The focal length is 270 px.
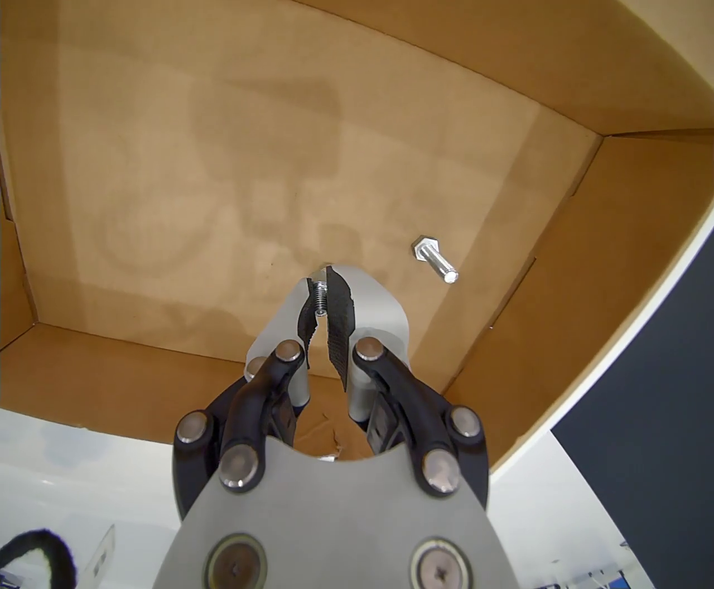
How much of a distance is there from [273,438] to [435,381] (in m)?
0.174

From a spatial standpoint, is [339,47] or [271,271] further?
[271,271]

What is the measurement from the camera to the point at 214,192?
5.45 inches

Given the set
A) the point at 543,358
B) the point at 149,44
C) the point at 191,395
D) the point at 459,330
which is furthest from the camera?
the point at 459,330

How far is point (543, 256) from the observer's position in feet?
0.498

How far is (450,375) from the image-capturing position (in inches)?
8.05

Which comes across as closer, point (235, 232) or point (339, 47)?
point (339, 47)

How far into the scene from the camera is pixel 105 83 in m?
0.113

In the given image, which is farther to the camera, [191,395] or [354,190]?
[191,395]

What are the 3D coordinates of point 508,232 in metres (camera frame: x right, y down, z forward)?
(0.099, -0.031, 0.154)

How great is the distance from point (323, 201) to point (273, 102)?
0.050m

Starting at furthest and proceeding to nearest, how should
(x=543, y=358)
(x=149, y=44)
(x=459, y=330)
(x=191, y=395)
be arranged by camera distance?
(x=459, y=330)
(x=191, y=395)
(x=543, y=358)
(x=149, y=44)

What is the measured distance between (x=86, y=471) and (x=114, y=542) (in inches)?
6.20

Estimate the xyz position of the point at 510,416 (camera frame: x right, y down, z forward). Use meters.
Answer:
(0.098, 0.077, 0.150)

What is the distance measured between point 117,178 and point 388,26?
0.146 m

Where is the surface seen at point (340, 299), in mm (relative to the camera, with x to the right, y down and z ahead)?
(-1, 6, 114)

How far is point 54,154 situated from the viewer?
12.6cm

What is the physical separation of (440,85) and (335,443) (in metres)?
0.199

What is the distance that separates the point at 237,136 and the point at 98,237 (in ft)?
0.326

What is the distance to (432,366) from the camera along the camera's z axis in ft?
0.659

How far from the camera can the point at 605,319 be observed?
0.370ft

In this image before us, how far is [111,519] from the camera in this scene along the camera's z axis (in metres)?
0.337

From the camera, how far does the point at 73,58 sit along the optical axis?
107mm
